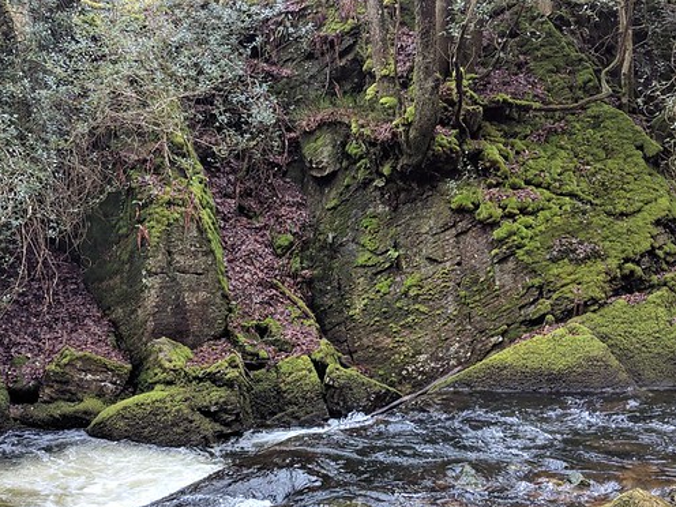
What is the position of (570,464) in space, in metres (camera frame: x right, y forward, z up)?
(2.38, 6.91, -2.18)

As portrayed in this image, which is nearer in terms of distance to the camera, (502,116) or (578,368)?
(578,368)

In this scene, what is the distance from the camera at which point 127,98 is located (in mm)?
10752

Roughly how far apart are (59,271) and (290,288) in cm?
409

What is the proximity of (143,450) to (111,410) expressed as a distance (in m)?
0.78

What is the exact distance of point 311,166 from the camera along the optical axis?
13.2m

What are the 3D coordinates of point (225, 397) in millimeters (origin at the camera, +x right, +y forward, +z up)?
(-1534, 8620, -1952)

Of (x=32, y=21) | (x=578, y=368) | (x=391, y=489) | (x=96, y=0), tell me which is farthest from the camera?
(x=96, y=0)

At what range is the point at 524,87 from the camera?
13.4m

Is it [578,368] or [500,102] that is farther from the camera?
[500,102]

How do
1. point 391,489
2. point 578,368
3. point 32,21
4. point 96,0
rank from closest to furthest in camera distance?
point 391,489 → point 578,368 → point 32,21 → point 96,0

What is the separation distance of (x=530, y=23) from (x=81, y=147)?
9.73m

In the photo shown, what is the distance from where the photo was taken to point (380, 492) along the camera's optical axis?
21.0ft

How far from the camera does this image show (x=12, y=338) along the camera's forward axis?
31.0ft

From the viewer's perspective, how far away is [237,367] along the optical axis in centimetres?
896

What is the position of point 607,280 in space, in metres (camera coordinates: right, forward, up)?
(4.20, 10.49, -0.41)

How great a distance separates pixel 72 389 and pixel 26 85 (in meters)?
5.31

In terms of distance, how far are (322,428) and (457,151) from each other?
561 cm

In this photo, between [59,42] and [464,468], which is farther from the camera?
[59,42]

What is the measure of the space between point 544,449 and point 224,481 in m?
3.56

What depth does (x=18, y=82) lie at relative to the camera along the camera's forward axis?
10.6m

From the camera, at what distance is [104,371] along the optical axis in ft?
29.2

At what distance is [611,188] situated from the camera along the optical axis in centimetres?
1169
